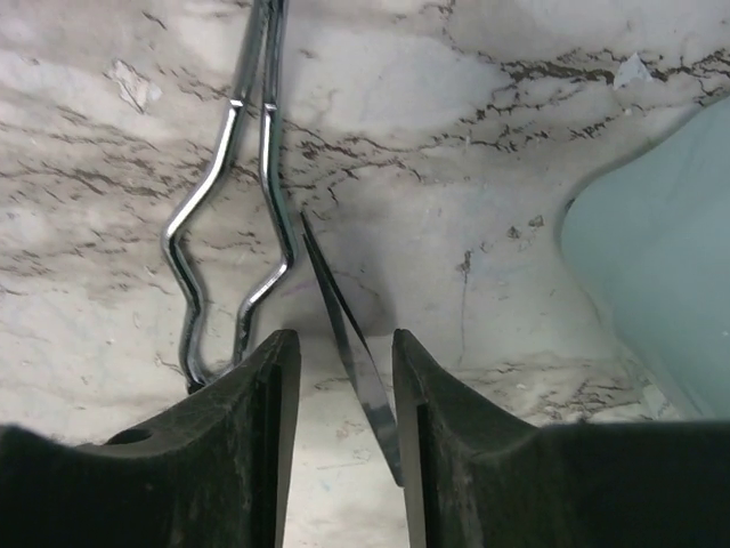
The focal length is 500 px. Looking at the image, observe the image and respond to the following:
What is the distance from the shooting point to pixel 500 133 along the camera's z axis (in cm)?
13.0

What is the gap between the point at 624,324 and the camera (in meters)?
0.112

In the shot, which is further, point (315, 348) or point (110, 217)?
point (315, 348)

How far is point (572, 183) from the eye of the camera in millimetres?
141

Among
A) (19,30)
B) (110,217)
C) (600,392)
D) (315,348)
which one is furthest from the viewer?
(600,392)

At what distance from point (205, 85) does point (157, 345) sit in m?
0.076

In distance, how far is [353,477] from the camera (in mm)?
189

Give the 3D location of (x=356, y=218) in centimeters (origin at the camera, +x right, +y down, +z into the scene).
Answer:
(-0.2, -1.5, 13.6)

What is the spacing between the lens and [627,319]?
0.110m

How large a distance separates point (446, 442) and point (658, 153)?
0.345 feet

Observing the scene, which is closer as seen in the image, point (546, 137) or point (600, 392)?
point (546, 137)

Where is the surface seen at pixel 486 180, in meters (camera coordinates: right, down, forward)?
(0.033, -0.026, 0.136)

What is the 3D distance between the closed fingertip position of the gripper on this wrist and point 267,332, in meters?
0.024

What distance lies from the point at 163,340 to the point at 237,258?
0.117ft

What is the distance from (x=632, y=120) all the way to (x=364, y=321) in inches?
3.71

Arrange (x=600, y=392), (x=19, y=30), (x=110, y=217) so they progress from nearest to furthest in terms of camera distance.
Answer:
(x=19, y=30) → (x=110, y=217) → (x=600, y=392)

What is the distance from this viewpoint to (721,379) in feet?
0.293

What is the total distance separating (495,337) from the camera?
165 millimetres

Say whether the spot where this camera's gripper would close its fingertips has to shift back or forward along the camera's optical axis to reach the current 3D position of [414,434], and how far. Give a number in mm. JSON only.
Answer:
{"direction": "back", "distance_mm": 50}

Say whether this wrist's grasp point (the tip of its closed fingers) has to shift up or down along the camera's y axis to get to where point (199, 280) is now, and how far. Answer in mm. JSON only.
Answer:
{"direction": "up", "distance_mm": 18}

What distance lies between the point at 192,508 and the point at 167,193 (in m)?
0.085

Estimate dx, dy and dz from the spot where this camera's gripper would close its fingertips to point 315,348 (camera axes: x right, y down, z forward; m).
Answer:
(-0.010, 0.004, 0.007)

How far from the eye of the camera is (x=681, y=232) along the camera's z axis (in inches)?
3.87

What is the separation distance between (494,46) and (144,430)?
0.366ft

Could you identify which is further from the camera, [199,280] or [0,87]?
[199,280]

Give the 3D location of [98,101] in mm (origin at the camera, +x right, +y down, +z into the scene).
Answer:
(-61, -39, 112)

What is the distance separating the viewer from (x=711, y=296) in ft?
0.300
